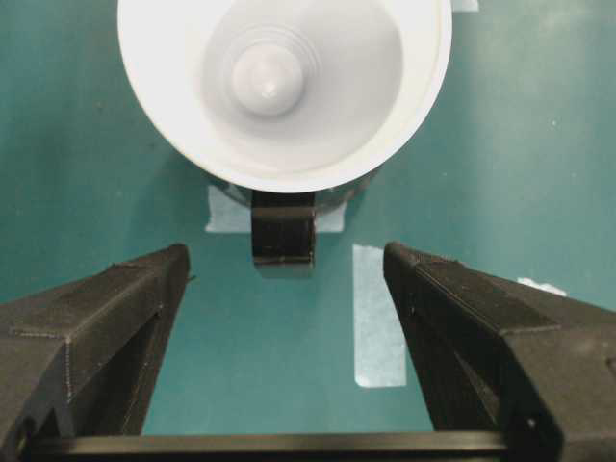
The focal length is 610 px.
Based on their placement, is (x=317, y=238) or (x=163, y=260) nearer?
(x=163, y=260)

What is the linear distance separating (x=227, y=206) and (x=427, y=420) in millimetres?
104

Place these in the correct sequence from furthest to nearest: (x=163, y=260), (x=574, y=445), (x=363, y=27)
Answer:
(x=363, y=27) → (x=163, y=260) → (x=574, y=445)

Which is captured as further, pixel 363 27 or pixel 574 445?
pixel 363 27

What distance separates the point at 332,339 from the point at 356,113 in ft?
0.271

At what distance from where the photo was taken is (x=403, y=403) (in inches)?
8.35

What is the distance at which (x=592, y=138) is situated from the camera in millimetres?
226

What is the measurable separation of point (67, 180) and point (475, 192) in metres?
0.153

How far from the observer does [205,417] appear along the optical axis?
21.4 cm

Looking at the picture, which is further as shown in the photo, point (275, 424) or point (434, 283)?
point (275, 424)

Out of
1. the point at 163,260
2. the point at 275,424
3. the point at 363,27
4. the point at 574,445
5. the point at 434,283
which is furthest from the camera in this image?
the point at 275,424

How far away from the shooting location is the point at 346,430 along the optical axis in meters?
0.211

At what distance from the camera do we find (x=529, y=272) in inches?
8.53

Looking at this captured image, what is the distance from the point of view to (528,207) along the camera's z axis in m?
0.222

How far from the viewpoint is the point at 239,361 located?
0.216 meters

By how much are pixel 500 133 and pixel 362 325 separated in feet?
0.291

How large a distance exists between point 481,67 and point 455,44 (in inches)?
0.54

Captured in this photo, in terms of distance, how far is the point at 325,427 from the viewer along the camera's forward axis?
211mm

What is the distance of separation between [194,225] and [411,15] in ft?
0.355

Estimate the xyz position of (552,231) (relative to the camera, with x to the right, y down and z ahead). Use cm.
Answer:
(9.4, 0.2, 21.9)

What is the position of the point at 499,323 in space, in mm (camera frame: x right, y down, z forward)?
(30, 14, 88)

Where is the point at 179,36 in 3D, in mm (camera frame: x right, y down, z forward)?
(-32, -54, 172)

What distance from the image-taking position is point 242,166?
0.519 ft
